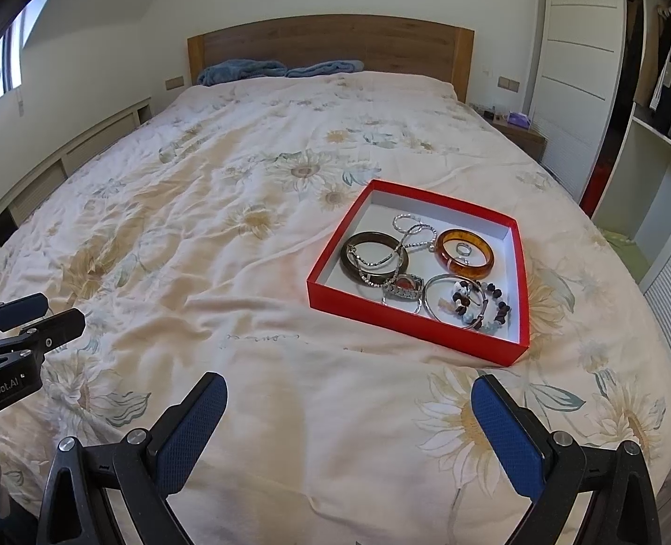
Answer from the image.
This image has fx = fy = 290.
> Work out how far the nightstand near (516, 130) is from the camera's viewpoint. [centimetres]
133.7 cm
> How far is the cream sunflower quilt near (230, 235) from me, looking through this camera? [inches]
14.3 in
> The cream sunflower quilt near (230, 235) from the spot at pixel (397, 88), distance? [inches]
49.2 in
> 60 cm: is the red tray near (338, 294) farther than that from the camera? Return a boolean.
false
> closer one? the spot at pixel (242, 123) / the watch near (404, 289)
the watch near (404, 289)
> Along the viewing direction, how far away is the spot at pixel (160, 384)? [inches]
8.0 in
